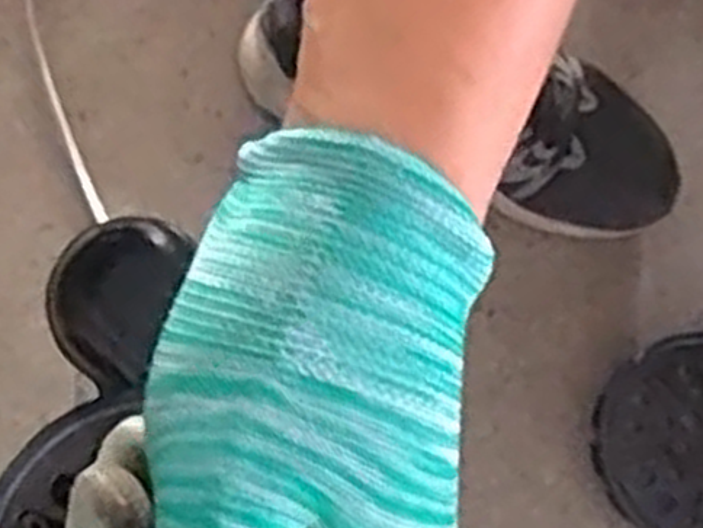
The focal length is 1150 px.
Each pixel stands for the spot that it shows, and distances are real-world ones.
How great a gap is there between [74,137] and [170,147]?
64 millimetres

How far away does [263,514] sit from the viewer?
21.8 cm

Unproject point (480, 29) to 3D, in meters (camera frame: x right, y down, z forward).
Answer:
(0.025, -0.047, 0.232)

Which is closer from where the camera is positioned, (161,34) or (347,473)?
(347,473)

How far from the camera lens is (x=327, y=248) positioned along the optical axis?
22.8 centimetres

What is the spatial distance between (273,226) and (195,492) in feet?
0.18

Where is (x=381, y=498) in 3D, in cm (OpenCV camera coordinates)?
(0.6, 4.5, 22.4)

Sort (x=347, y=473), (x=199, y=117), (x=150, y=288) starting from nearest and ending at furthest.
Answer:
(x=347, y=473) → (x=150, y=288) → (x=199, y=117)

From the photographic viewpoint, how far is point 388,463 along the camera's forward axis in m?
0.22

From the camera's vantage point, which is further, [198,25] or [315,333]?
[198,25]

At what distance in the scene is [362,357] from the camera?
225mm

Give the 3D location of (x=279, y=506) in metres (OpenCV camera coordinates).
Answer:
(-0.014, 0.046, 0.219)

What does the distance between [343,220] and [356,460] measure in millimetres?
47

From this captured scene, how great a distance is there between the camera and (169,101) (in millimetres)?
766

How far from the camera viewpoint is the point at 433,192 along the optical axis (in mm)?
233

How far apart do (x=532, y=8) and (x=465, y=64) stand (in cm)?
2.0

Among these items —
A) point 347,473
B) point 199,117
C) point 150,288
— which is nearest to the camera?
point 347,473

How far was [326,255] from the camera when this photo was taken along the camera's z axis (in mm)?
228

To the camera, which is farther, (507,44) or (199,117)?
(199,117)

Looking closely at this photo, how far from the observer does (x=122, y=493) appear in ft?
0.82

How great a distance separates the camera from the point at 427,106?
23.0 cm
